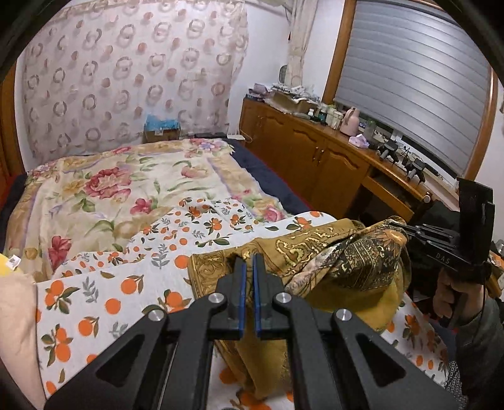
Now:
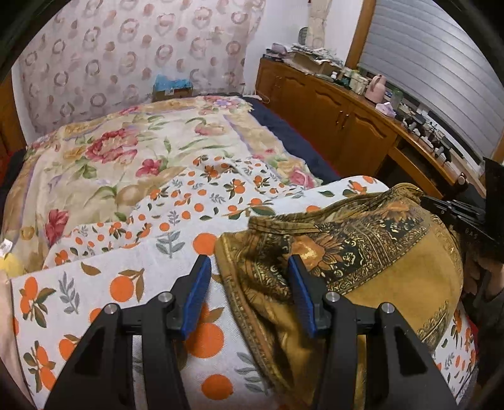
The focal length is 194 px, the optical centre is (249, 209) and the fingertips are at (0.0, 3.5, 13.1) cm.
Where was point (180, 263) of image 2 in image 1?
[166, 272]
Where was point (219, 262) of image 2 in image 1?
[189, 272]
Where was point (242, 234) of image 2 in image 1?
[204, 255]
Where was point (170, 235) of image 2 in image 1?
[160, 256]
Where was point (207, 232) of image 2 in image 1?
[183, 254]
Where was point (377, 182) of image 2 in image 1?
[323, 215]
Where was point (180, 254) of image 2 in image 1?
[166, 267]
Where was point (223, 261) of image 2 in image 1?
[191, 271]
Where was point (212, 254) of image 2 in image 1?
[186, 267]
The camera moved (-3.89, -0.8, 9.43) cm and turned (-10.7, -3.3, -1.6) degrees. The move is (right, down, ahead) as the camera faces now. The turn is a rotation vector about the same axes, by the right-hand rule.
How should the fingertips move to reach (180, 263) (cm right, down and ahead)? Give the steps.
Match in image 1: (166, 272)
Lens distortion: too large to triangulate
Depth ~ 14.0 cm
Right of the camera ~ -5.4 cm
Down from the camera ~ 4.2 cm
From the fingertips = (right, down, depth) - fingertips = (-5.4, 4.2, 14.0) - (0.0, 3.5, 13.1) = (-5.4, 0.7, 0.9) cm
Would the fingertips close on that exact spot? no
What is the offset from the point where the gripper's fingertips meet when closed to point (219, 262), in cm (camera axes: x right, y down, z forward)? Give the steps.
Match in image 1: (189, 272)
Lens distortion: too large to triangulate
Depth ~ 13.8 cm
Right of the camera ~ -2.3 cm
Down from the camera ~ 3.9 cm
From the fingertips = (right, down, depth) - fingertips = (-2.3, 3.9, 13.8) - (0.0, 3.5, 13.1) = (-2.3, 0.4, 0.7) cm
Would the fingertips close on that exact spot? maybe
